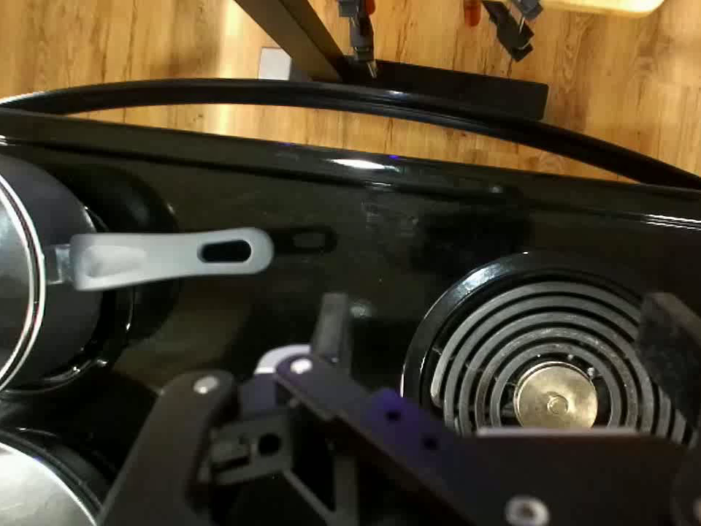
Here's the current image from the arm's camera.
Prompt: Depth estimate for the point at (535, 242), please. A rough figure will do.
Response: About 40 cm.

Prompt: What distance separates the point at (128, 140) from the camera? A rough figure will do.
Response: 45 cm.

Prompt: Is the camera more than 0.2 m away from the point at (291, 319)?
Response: Yes

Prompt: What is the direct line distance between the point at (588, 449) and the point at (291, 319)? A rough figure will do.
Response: About 37 cm, straight-line.

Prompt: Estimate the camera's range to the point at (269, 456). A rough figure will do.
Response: That's 12 cm.

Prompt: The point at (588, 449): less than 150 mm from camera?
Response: Yes

